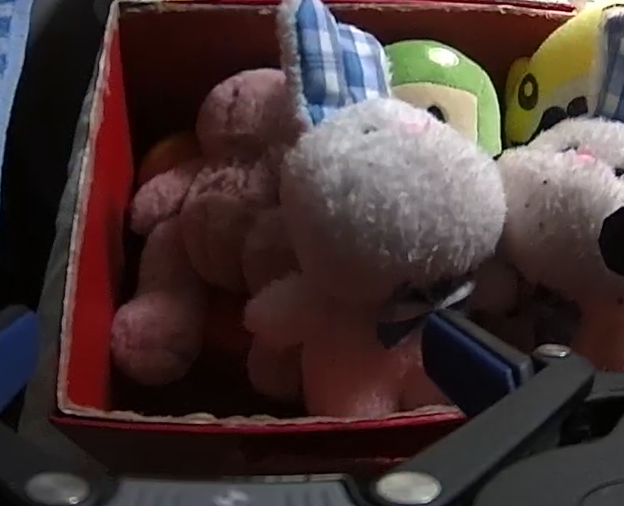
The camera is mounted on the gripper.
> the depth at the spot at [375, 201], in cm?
17.4
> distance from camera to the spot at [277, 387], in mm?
225
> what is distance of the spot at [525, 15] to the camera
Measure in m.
0.275
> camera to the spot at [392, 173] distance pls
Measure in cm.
17.6
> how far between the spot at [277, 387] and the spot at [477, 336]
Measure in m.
0.120
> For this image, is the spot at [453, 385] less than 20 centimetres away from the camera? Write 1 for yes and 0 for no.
1
